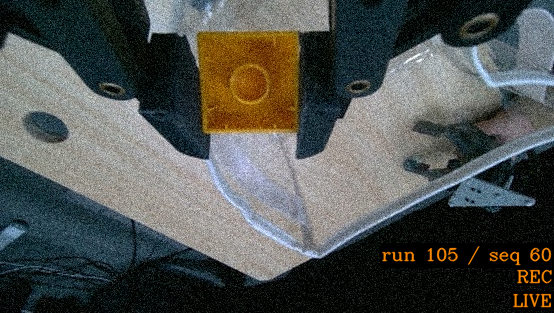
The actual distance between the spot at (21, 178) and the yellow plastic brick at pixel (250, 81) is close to 1.56 metres.
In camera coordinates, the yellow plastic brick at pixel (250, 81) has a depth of 0.09 metres.
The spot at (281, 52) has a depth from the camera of 0.09 metres.
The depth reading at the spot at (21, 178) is 1.20 metres.
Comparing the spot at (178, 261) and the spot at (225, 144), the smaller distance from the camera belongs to the spot at (225, 144).
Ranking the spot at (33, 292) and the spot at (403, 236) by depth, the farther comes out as the spot at (33, 292).
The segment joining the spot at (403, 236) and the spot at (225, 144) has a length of 1.35 metres.
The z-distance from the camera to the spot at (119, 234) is 1.51 metres.
